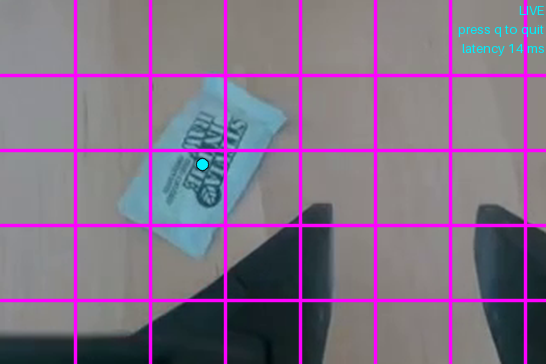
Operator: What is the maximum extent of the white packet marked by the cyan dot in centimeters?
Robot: 5.7
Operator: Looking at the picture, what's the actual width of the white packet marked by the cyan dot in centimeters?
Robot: 3.5
